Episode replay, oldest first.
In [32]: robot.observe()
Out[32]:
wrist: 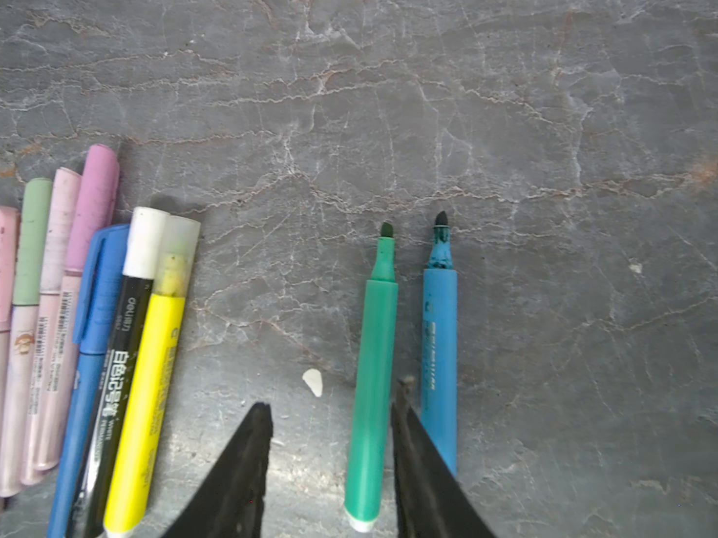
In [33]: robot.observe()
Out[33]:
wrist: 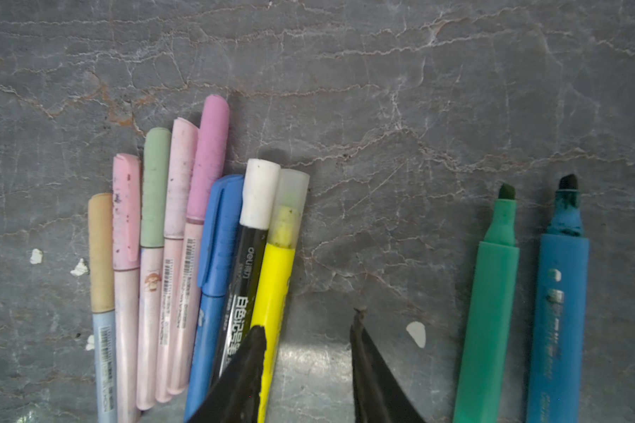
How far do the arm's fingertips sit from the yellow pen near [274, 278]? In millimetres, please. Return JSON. {"value_mm": 29}
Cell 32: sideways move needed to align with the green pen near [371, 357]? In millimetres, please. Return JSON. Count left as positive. {"left_mm": -21}
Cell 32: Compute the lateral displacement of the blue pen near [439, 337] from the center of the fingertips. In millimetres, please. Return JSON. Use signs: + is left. {"left_mm": -51}
